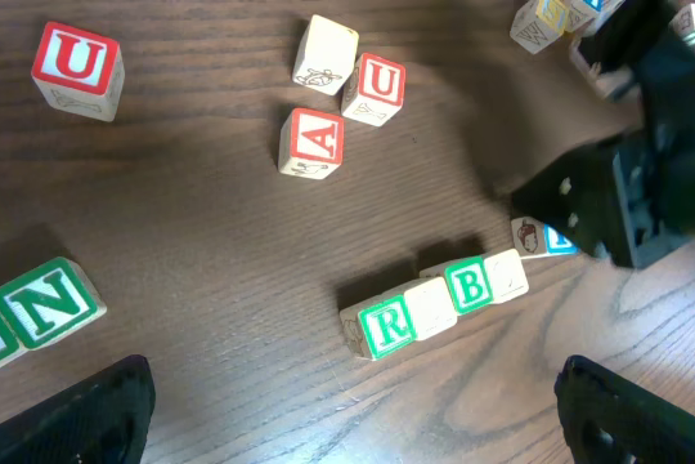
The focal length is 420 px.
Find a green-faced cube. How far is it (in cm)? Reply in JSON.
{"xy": [46, 303], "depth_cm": 17.3}
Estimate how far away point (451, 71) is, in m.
0.320
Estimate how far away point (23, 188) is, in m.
0.203
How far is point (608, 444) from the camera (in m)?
0.081
